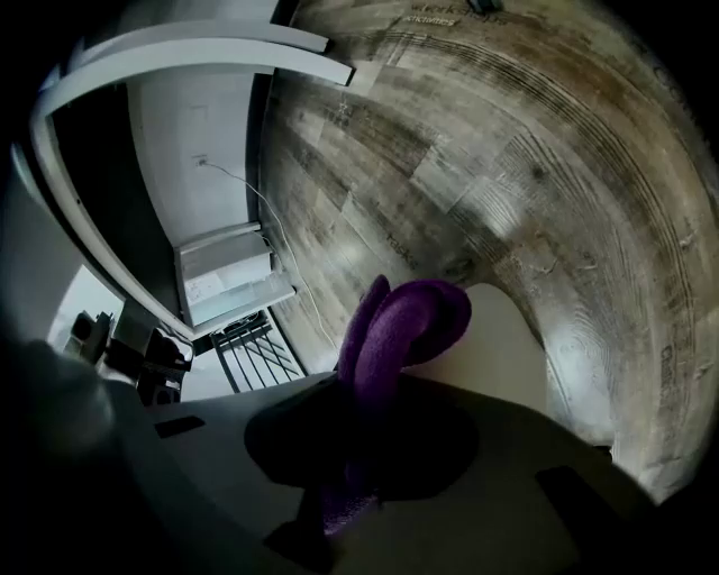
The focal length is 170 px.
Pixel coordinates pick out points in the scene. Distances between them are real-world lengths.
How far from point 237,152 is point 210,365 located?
4.27m

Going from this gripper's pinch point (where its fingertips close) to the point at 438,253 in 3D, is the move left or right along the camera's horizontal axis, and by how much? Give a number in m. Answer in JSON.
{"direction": "right", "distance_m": 0.155}

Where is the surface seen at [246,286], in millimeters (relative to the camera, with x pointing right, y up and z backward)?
(-1905, 41, -2505)

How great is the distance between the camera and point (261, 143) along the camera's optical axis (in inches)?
29.46

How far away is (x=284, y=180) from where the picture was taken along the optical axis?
67.1 cm

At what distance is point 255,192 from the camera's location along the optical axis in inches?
40.33

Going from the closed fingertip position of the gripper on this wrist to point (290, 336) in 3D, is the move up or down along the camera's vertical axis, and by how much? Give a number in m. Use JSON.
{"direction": "down", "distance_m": 0.529}

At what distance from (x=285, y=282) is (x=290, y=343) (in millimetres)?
1362

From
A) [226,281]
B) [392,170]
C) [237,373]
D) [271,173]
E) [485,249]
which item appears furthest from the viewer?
[237,373]

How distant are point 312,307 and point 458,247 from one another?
83.0 centimetres

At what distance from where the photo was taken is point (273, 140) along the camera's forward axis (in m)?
0.63

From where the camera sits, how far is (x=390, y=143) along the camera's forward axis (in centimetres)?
28.4

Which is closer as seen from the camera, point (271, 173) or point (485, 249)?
point (485, 249)

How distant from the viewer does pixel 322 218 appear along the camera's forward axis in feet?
1.82

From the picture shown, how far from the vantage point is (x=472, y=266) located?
270mm

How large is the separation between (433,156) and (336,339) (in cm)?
83.7

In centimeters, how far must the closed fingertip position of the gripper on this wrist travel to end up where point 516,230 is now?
29.2

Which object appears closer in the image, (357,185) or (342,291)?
(357,185)

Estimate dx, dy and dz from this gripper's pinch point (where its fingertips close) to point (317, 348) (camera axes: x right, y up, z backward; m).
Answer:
(-0.329, -0.396, -1.121)

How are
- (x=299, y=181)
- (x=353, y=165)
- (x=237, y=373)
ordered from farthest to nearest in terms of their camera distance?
(x=237, y=373) → (x=299, y=181) → (x=353, y=165)

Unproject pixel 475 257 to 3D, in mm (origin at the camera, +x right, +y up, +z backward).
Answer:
(196, 55, -260)

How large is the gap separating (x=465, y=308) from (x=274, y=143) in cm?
103.3

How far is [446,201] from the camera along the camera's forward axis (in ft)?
0.85

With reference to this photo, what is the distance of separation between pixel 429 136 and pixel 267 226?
1193mm

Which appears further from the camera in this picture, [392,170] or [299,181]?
[299,181]

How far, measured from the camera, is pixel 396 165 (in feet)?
0.98

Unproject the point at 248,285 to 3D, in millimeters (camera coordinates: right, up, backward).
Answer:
(-1877, 59, -2530)
